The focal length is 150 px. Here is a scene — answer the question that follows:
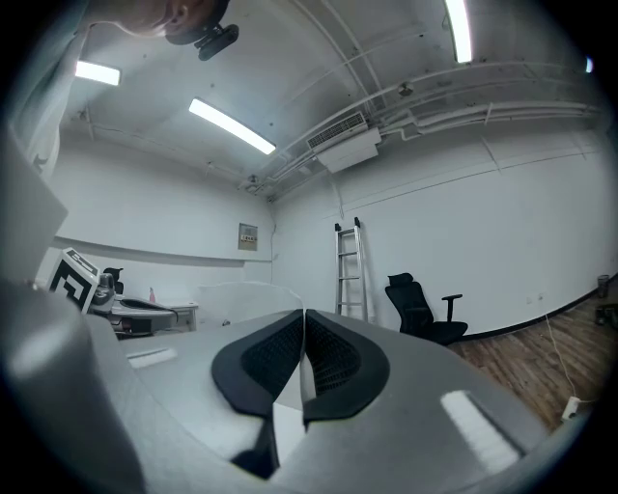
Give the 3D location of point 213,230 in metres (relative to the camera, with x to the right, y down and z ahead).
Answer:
(-1.632, -0.196, 2.169)

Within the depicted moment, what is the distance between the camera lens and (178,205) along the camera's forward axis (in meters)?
1.74

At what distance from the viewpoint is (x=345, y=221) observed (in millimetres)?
2202

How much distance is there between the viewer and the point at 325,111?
5.343ft

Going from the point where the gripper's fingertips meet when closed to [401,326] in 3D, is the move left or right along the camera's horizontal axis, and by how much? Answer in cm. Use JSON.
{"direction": "right", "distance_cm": 91.8}

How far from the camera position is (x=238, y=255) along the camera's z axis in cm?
246.7

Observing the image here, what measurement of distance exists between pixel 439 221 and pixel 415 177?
677 mm

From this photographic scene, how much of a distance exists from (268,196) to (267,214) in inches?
16.88

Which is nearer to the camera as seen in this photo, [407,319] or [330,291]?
[407,319]

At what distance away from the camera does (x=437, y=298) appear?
1.32 m

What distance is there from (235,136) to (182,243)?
176.7 centimetres

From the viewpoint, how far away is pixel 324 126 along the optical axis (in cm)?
170.8

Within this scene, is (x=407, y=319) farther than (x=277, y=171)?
No

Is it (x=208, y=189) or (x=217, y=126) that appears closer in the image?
(x=217, y=126)

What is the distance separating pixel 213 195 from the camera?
2.22 m

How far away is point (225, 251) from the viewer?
2281 millimetres

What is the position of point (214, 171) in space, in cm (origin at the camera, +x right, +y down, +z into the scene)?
(-171.9, -125.8, 216.6)

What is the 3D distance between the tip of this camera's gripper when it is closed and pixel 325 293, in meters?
2.27

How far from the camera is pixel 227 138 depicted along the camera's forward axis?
5.600ft

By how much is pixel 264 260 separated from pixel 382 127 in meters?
2.96

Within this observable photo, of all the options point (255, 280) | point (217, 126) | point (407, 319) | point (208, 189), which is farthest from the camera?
point (255, 280)

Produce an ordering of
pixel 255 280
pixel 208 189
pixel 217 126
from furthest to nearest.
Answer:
pixel 255 280 > pixel 208 189 > pixel 217 126

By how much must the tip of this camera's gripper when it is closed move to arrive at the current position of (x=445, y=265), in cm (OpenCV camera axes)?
(156.1, 22.6, 121.5)

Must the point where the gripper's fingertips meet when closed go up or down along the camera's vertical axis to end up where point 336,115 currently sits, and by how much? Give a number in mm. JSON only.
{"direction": "up", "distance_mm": 1487}

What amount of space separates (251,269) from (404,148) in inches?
130.03

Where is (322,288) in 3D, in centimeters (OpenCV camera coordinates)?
(17.1, 76.3, 228.3)

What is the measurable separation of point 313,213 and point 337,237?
2.457ft
